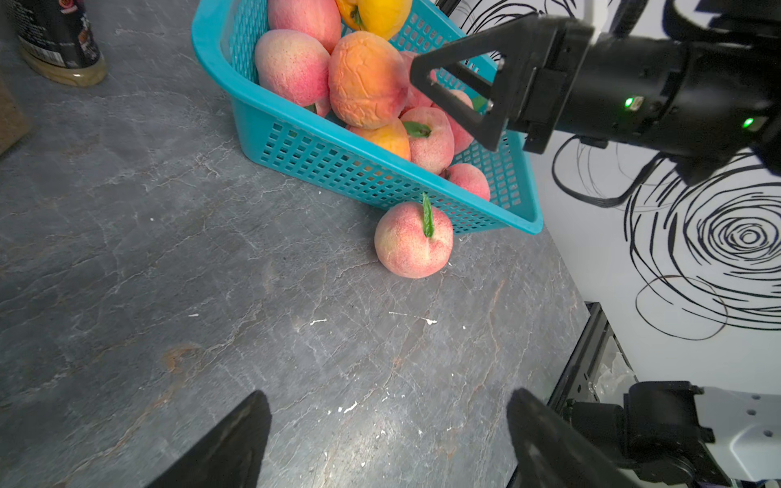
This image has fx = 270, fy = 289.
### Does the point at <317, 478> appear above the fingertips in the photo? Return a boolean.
False.

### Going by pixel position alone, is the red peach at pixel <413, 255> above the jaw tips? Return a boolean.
True.

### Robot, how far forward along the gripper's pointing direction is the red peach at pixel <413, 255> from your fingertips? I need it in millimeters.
Approx. 159 mm.

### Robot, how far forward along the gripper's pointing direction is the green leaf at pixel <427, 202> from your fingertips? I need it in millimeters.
Approx. 186 mm.

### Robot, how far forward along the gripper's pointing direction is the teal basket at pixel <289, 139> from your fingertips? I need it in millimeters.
Approx. 157 mm.

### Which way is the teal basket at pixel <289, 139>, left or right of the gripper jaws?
Looks like left.

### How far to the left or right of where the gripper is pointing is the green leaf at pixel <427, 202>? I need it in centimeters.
Maybe 3.7 cm right.

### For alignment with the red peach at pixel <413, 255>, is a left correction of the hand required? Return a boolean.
false

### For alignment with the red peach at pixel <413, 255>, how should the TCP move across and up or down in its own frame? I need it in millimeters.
The in-plane displacement from the gripper axis to the red peach at pixel <413, 255> amounts to 24 mm right and 32 mm down.

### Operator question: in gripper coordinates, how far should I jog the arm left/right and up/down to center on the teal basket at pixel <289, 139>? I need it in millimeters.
The gripper should go 75 mm left and 62 mm up.

